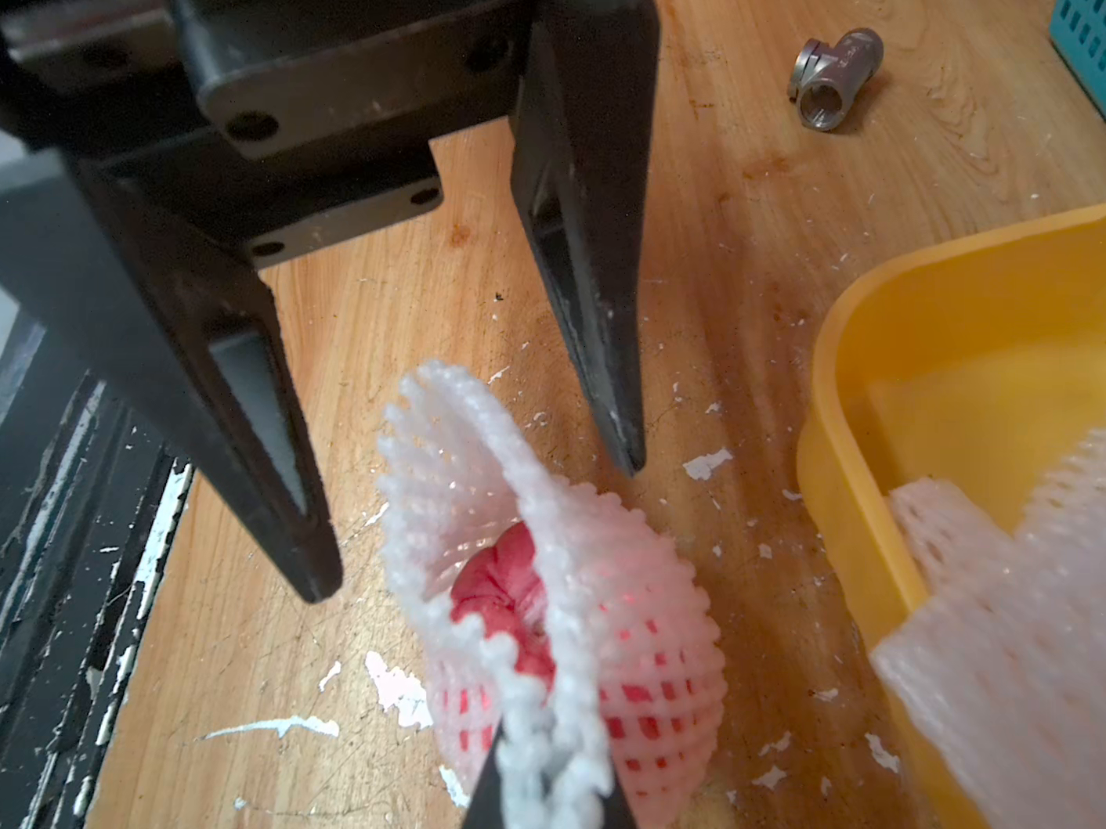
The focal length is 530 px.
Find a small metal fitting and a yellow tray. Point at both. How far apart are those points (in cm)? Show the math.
Small metal fitting: at (833, 71), depth: about 30.7 cm
Yellow tray: at (984, 345), depth: about 21.8 cm
Offset in the image plane: about 16.3 cm
Depth offset = 30.7 - 21.8 = 8.9 cm
Straight-line distance = sqrt(offset in the image plane^2 + depth offset^2) = sqrt(16.3^2 + 8.9^2) = 18.6 cm
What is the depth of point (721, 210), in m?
0.305
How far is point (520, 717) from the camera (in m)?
0.075
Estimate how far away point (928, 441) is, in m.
0.214
